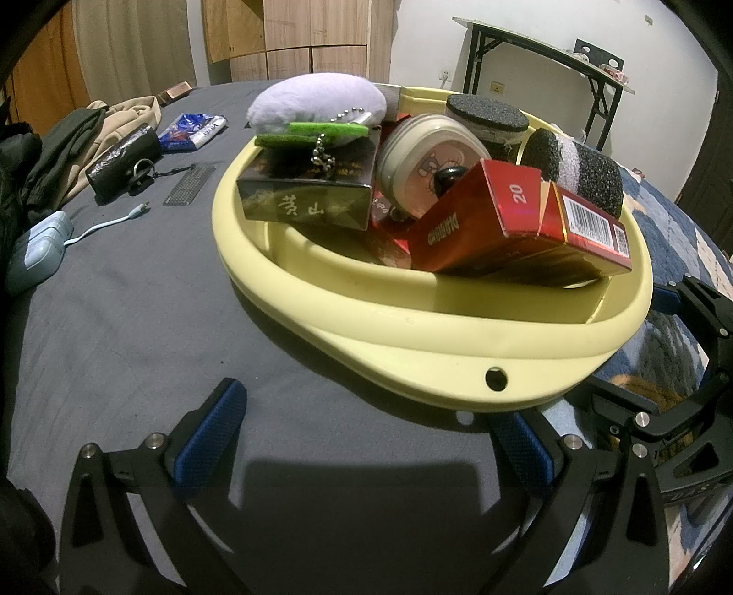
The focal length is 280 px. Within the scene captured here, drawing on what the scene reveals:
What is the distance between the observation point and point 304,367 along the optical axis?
0.350ft

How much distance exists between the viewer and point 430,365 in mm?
75

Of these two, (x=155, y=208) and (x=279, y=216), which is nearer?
(x=279, y=216)

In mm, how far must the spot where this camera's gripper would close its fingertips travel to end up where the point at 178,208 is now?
167

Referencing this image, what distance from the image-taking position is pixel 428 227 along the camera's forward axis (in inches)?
3.72

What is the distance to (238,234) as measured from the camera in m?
0.098

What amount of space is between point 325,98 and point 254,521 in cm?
15.7

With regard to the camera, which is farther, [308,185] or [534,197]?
[308,185]

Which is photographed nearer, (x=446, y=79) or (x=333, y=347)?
(x=333, y=347)

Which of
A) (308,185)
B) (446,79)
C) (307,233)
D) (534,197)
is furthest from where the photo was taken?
(446,79)

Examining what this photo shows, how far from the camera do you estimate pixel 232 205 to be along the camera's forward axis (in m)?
0.107

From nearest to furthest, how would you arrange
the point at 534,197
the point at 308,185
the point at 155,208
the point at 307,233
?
the point at 534,197 < the point at 308,185 < the point at 307,233 < the point at 155,208

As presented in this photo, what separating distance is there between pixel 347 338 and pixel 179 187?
193 millimetres

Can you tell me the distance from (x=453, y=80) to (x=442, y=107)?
1840 millimetres

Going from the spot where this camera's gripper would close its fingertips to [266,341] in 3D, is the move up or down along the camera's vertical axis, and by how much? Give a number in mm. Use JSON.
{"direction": "up", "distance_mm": 20}

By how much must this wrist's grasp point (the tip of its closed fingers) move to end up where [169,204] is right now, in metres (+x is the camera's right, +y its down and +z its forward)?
(-0.141, -0.109, 0.031)

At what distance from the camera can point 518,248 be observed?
0.068m

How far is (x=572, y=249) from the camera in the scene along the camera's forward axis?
0.064 metres

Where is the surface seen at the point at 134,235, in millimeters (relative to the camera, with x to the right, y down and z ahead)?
(-158, -48, 145)

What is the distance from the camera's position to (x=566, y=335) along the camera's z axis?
72 mm

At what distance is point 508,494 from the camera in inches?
3.13

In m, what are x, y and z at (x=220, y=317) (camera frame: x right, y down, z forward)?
(-0.064, 0.006, 0.117)

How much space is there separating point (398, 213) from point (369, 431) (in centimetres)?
8.7

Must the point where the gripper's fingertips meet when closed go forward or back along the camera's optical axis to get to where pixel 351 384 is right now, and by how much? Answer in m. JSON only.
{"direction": "back", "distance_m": 0.027}

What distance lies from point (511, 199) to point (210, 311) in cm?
12.7

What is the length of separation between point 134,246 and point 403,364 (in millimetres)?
184

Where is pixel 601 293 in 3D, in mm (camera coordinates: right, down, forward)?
(99, -5, 86)
